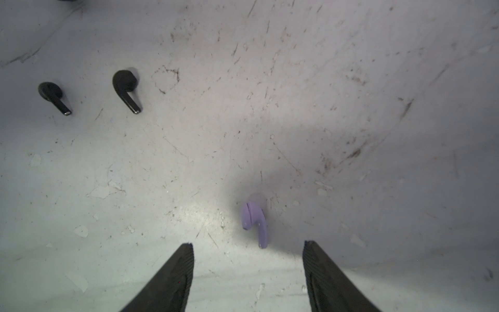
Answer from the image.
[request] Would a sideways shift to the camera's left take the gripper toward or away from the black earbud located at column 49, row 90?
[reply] toward
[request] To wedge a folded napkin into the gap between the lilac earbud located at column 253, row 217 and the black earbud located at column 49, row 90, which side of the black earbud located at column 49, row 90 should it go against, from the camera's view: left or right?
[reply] right
